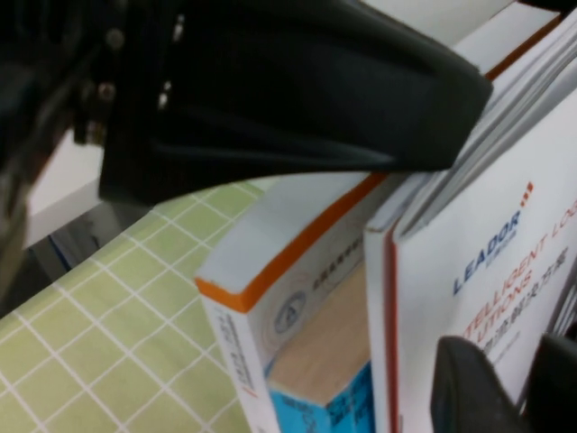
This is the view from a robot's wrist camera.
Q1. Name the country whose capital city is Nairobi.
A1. Kenya

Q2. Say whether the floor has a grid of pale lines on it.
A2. Yes, it does

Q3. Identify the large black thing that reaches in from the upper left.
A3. It is a finger or jaw of the gripper.

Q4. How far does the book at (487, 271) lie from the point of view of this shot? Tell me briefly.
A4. Depth: 157 millimeters.

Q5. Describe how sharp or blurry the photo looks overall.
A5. Slightly soft and grainy

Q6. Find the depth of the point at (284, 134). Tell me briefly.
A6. Close to 116 millimeters.

